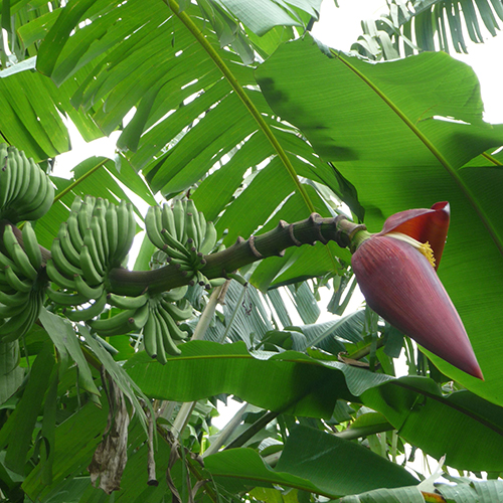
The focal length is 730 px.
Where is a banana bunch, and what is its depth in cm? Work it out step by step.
Location: (89, 254)
Edges: (66, 316), (108, 201)
Apparent span = √((108 − 66)² + (316 − 201)²) = 122 px
Real span ≈ 21.5 cm
Distance from the camera = focal length × real span ÷ apparent span = 730 × 21.5 ÷ 122 = 128.6 cm
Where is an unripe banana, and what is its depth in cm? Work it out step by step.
Location: (112, 229)
Edges: (111, 204), (112, 259)
Apparent span = √((112 − 111)² + (259 − 204)²) = 55 px
Real span ≈ 9.9 cm
Distance from the camera = focal length × real span ÷ apparent span = 730 × 9.9 ÷ 55 = 131.4 cm
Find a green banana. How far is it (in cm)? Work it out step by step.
Location: (122, 231)
Edges: (120, 263), (123, 199)
Apparent span = √((123 − 120)² + (263 − 199)²) = 64 px
Real span ≈ 11.7 cm
Distance from the camera = focal length × real span ÷ apparent span = 730 × 11.7 ÷ 64 = 133.5 cm
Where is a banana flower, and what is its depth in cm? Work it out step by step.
Location: (413, 283)
Edges: (387, 220), (478, 377)
Apparent span = √((478 − 387)² + (377 − 220)²) = 181 px
Real span ≈ 26.0 cm
Distance from the camera = focal length × real span ÷ apparent span = 730 × 26.0 ÷ 181 = 104.9 cm
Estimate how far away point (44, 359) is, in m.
1.543
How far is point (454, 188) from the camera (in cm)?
174.6
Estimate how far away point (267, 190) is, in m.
2.103
